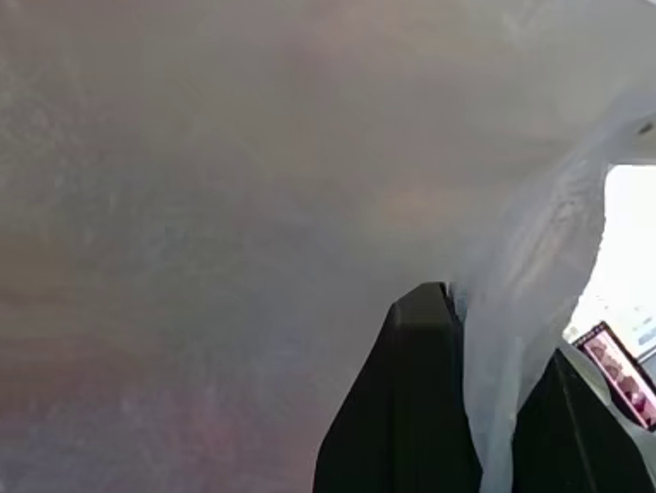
* **point (364, 468) depth (from camera):** 6.2 cm.
* **Euclidean point (438, 413)–point (433, 354):** 0.6 cm.
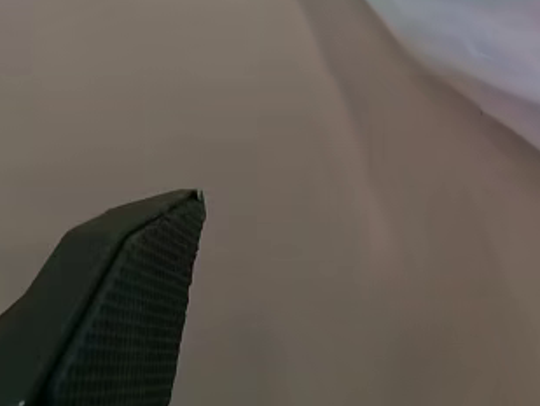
* **point (177, 273) depth (from camera):** 9.6 cm.
* **Euclidean point (352, 128)–point (177, 273):** 7.9 cm.
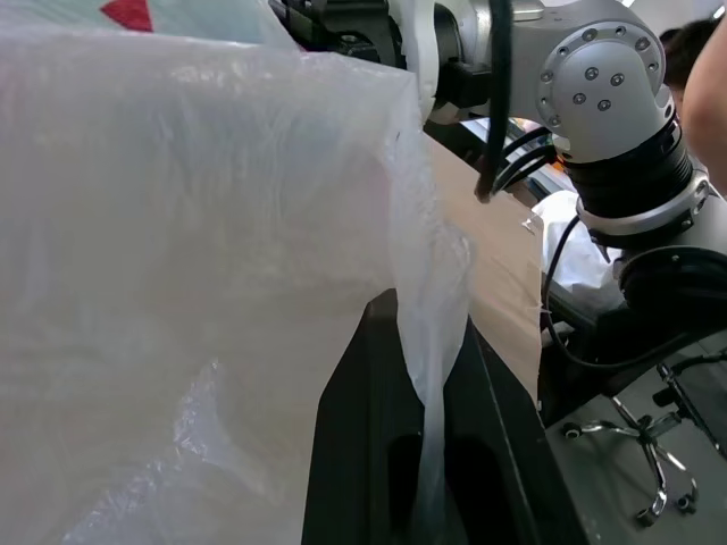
* **point (566, 36) depth (from camera):** 18.9 cm.
* **Euclidean point (658, 209)–point (415, 298):** 23.5 cm.
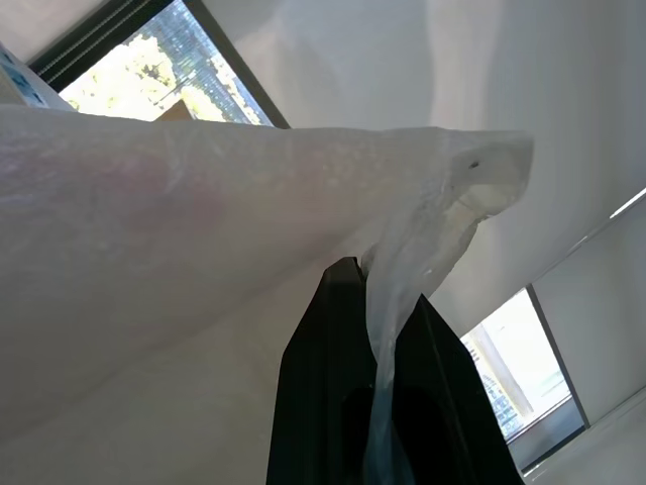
* **point (222, 53) depth (from camera):** 86.1 cm.
* **Euclidean point (409, 348)–point (222, 53):** 93.6 cm.
